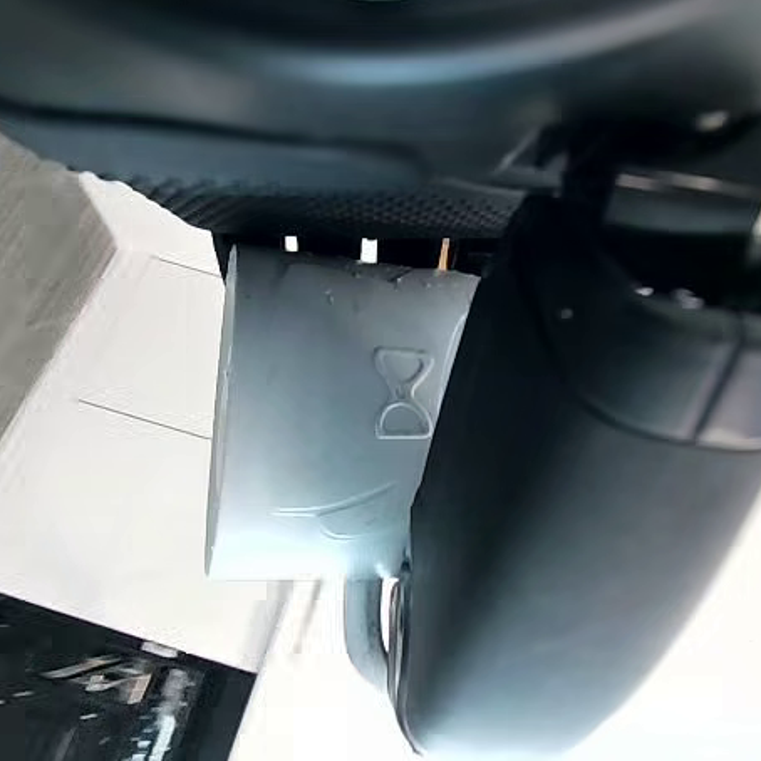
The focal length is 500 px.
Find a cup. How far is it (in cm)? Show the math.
Position in the image: (312, 426)
Opposite edges: (316, 575), (354, 262)
Apparent size = sqrt((354 - 316)^2 + (575 - 262)^2) = 315 px
True size: about 5.8 cm
Depth = focal length * true size / apparent size = 500 * 5.8 / 315 = 9.2 cm
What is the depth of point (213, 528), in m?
0.093
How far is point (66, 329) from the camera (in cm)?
120.6
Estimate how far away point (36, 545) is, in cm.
103.2
